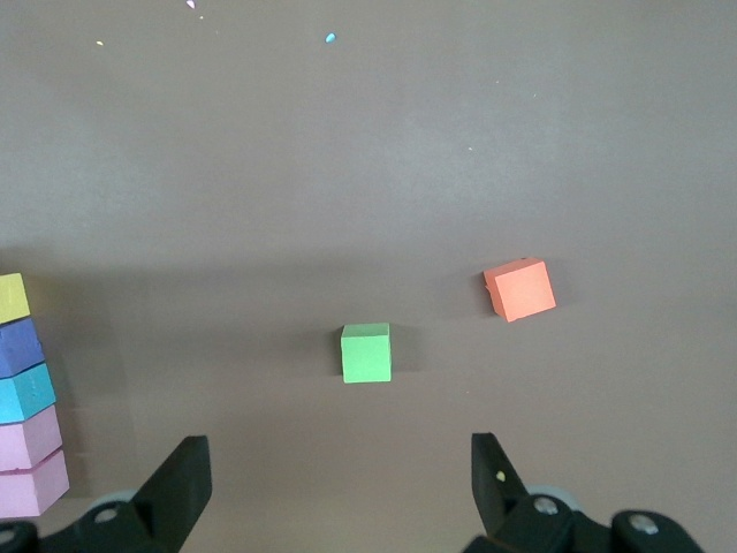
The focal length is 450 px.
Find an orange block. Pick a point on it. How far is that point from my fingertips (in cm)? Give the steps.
Where the fingertips would meet: pixel (341, 440), depth ≈ 16.4 cm
Orange block: pixel (518, 285), depth ≈ 53.3 cm
Forward = object depth - fingertip depth = 53.3 - 16.4 = 36.9 cm
Right of the fingertips ≈ 18.7 cm
Down from the fingertips ≈ -5.2 cm
Straight-line distance = √(forward² + right² + down²) = √(36.9² + 18.7² + (-5.2)²) = 41.7 cm
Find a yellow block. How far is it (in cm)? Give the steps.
Location: (14, 304)
Opposite edges: (14, 274), (14, 319)
Span in pixels = 319 - 274 = 45 px
Real span ≈ 6.0 cm
Distance = focal length · real span / span in pixels = 450 · 6.0 / 45 = 60.0 cm
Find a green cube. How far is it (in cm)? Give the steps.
Location: (364, 342)
Opposite edges: (364, 324), (367, 381)
Span in pixels = √((367 - 364)² + (381 - 324)²) = 57 px
Real span ≈ 7.5 cm
Distance = focal length · real span / span in pixels = 450 · 7.5 / 57 = 59.2 cm
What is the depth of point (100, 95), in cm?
56.5
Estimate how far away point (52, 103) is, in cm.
56.8
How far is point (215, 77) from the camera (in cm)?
55.9
